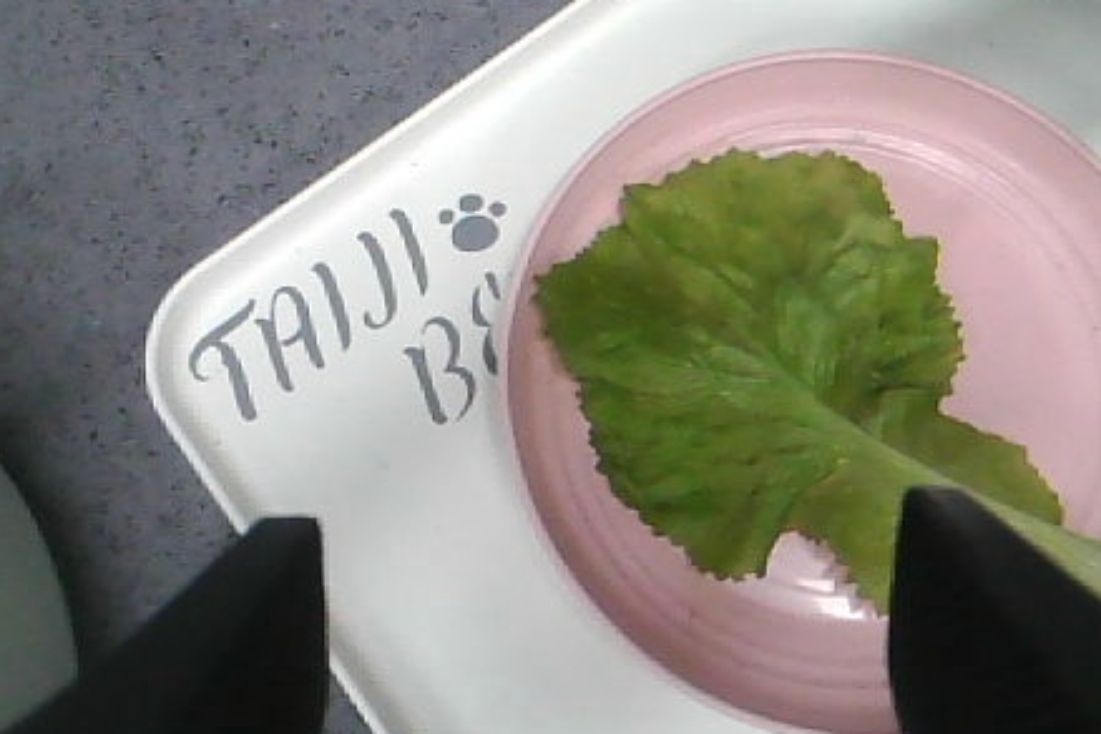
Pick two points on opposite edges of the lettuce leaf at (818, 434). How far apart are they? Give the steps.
True span ≈ 10.5 cm
Edge pixels: (662, 534), (961, 343)
Apparent span = sqrt((961 - 662)^2 + (534 - 343)^2) = 355 px
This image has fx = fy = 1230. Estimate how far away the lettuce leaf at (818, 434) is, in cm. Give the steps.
Distance from the camera = focal length * true span / apparent span = 1230 * 10.5 / 355 = 36.4 cm
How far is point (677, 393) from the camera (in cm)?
35.5
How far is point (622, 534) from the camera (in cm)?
36.1
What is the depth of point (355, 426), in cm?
37.3
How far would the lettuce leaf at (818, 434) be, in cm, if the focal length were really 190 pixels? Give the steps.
Distance from the camera = focal length * true span / apparent span = 190 * 10.5 / 355 = 5.6 cm
